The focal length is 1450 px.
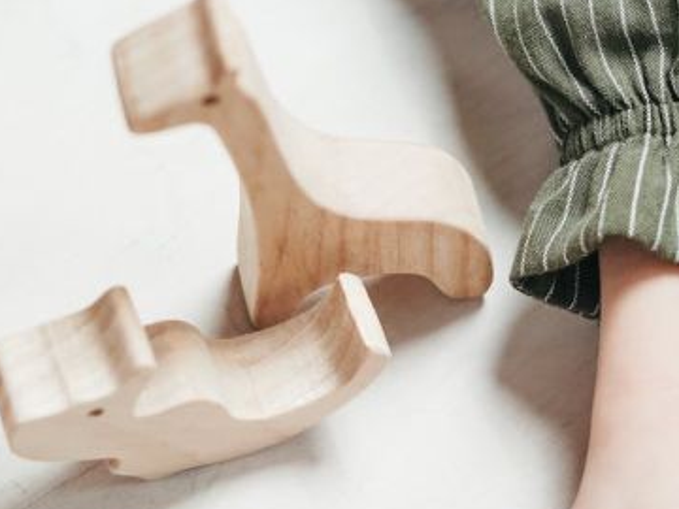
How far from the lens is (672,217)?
0.44 m

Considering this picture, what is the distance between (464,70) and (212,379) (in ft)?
0.57

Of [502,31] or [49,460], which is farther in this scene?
[502,31]

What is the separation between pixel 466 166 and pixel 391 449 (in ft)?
0.37

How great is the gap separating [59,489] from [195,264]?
9 centimetres

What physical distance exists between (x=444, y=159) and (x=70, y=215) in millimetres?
125

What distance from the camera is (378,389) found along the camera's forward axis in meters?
0.46

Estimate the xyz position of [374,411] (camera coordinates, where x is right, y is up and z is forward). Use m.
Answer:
(0.01, -0.05, 0.45)

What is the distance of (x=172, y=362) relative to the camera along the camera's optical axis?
1.32ft

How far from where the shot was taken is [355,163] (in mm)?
437

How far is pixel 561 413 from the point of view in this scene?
46 centimetres

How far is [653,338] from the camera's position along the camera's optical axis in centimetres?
44

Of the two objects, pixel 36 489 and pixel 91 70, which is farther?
pixel 91 70

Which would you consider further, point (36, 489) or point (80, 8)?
point (80, 8)

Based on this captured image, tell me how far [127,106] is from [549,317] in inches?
7.0

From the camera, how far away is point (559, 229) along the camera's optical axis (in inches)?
17.9

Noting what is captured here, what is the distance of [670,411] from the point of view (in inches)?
16.9

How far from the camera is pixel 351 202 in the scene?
430mm

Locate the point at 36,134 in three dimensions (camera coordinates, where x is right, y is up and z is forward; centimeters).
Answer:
(-10, 4, 49)

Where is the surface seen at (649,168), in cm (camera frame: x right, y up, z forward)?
(9, 3, 45)

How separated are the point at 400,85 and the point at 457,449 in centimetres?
14
